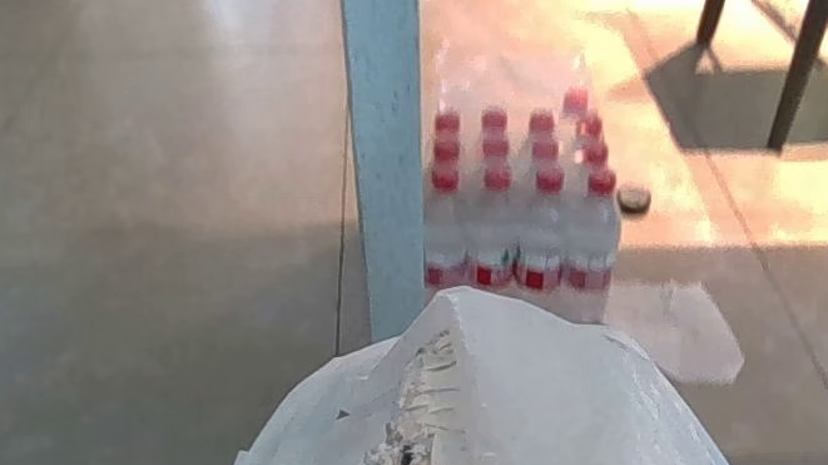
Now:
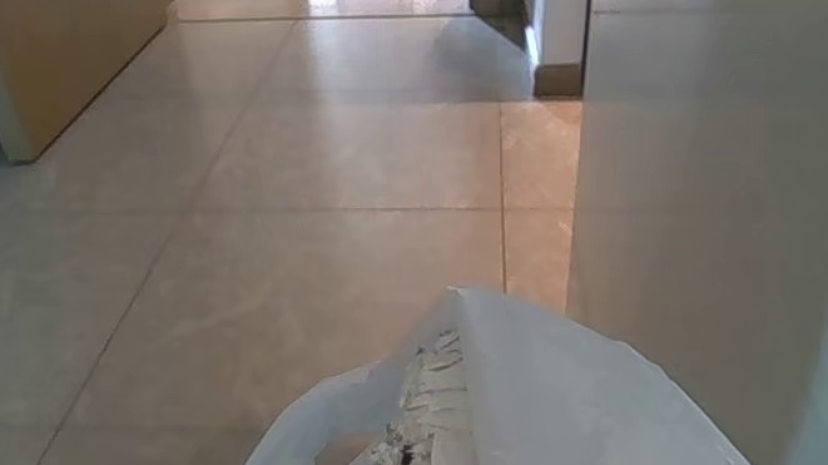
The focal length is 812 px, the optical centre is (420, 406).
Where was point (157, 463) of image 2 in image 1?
[31, 260]
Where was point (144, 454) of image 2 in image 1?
[19, 254]
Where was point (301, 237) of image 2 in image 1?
[160, 76]
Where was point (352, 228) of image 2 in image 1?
[209, 68]
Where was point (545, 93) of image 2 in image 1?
out of view
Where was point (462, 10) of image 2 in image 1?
out of view
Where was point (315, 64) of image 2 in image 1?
out of view
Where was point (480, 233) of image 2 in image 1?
[327, 69]
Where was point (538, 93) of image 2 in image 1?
out of view
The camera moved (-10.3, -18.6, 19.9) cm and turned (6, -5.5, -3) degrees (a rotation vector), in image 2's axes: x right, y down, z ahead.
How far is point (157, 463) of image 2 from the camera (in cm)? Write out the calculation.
In image 1: (31, 260)
Lens distortion: small
With the camera's turn undone = (31, 260) rotated by (-6, 5.5, 3) degrees = (133, 333)
Parallax in y = 333 - 463 = -130 px
Pixels from centre = 333 - 406 = -73 px
Depth = (focal length * move down - pixels from centre * move ahead) / parallax = (812 * (-18.6) - (-73) * 19.9) / (-130) = (-15103.2 - (-1452.7)) / (-130) = -13650.5 / (-130) = 105.0 cm
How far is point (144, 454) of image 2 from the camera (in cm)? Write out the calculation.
In image 1: (19, 254)
Lens distortion: small
With the camera's turn undone = (19, 254) rotated by (-6, 5.5, 3) degrees = (123, 327)
Parallax in y = 327 - 454 = -127 px
Pixels from centre = 327 - 406 = -79 px
Depth = (focal length * move down - pixels from centre * move ahead) / parallax = (812 * (-18.6) - (-79) * 19.9) / (-127) = (-15103.2 - (-1572.1)) / (-127) = -13531.1 / (-127) = 106.5 cm
